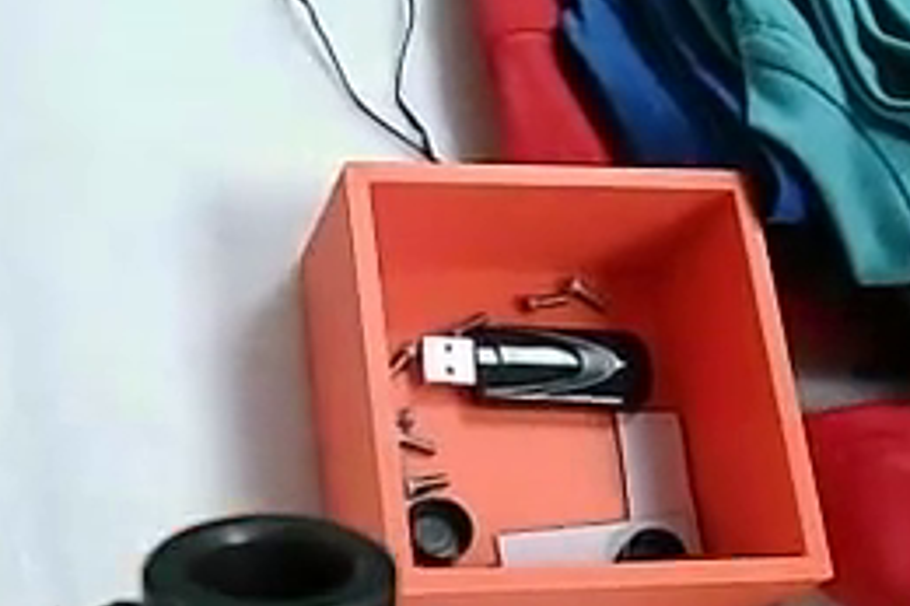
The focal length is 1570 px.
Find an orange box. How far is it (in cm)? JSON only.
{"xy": [418, 246], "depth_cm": 38.3}
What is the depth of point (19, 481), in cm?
36.3
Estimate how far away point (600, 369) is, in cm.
38.9
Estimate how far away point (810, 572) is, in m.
0.344
